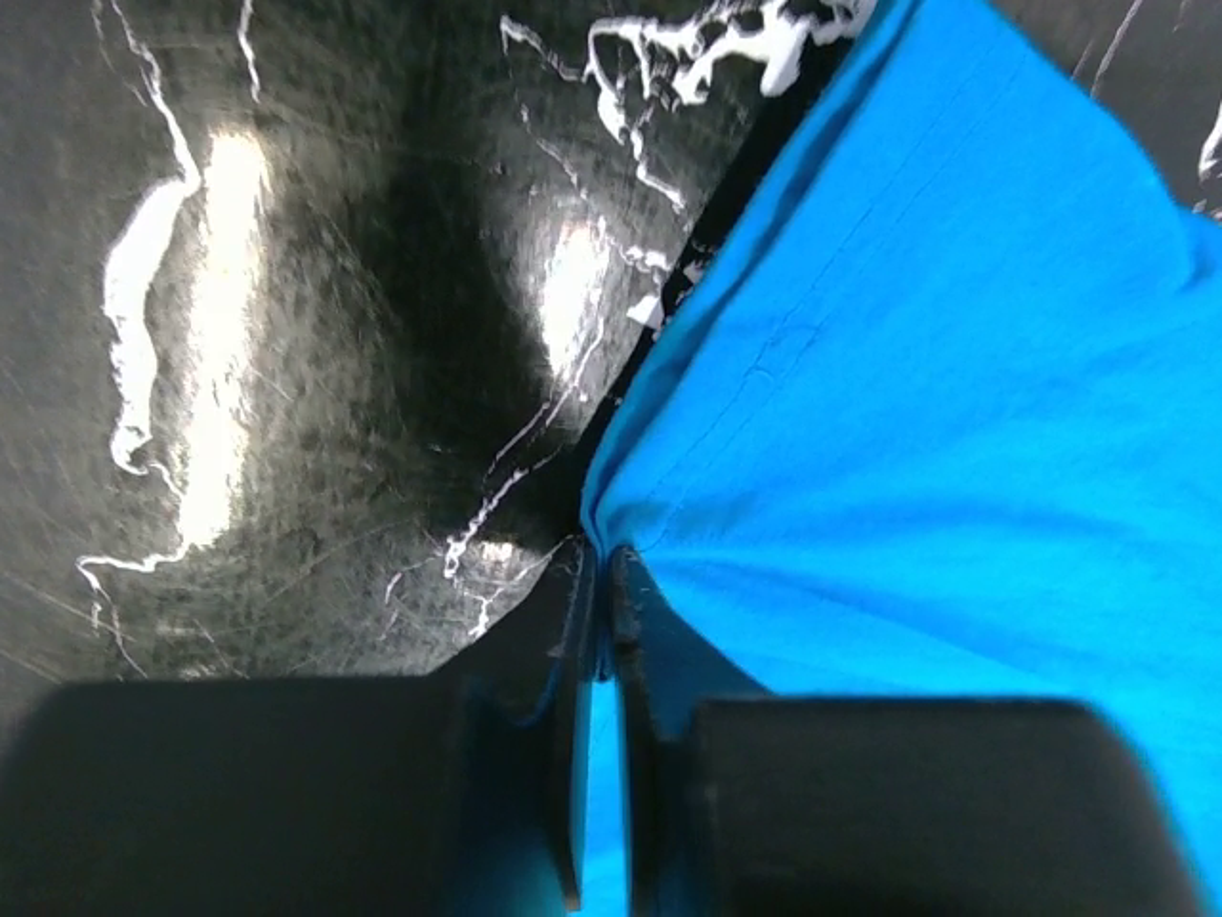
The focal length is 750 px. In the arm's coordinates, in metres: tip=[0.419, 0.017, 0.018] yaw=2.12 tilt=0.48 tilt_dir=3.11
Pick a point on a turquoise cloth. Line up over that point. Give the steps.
Turquoise cloth: at (909, 457)
Going straight down, the gripper lands at: (596, 544)
Error right in the image ≈ 0.062 m
Error up in the image ≈ 0.019 m
Image right, in the arm's axes = (cos(yaw), sin(yaw)) = (cos(2.12), sin(2.12)) = (-0.522, 0.853)
Image up, in the arm's axes = (-sin(yaw), cos(yaw)) = (-0.853, -0.522)
Move = error right · image right + error up · image up = 0.062 · (-0.522, 0.853) + 0.019 · (-0.853, -0.522) = (-0.049, 0.043) m
Goal = tip + move = (0.419, 0.017) + (-0.049, 0.043) = (0.370, 0.060) m
Distance to move = √((-0.049)² + 0.043²) = 0.065 m
Lined up before moving (within 0.02 m)? 0.065 ≥ 0.02, so no
